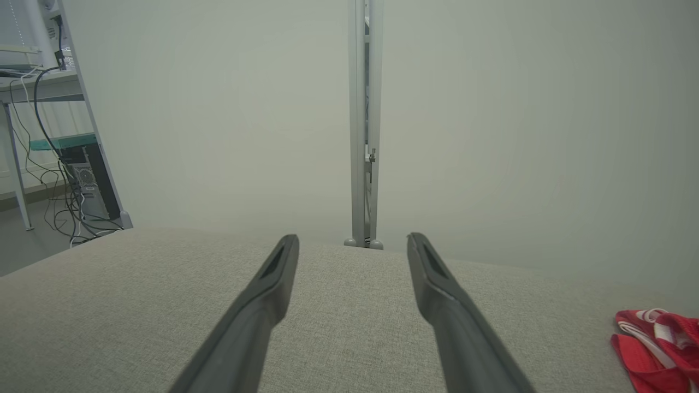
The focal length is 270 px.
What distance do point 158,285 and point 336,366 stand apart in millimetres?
275

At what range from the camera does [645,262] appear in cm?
56.2

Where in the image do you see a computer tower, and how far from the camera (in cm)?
(90, 180), 114.0 cm

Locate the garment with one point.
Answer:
(661, 341)

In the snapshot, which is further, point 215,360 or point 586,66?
point 586,66

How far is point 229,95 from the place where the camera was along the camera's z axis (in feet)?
2.421

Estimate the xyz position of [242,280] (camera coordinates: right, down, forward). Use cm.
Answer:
(-14.4, 11.6, 36.4)

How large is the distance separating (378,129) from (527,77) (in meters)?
0.325

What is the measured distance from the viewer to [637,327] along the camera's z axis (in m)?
0.258

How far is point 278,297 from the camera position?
80 mm

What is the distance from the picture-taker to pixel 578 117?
52.6cm

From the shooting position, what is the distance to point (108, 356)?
0.252 meters

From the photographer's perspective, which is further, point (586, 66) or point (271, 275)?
point (586, 66)

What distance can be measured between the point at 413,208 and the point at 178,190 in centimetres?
77.9

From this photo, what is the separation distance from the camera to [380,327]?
281 mm

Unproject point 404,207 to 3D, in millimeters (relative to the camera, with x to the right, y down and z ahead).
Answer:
(148, 31, 707)

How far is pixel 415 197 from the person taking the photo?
690 mm

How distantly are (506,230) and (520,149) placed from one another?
0.194m

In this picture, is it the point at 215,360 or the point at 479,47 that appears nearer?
the point at 215,360
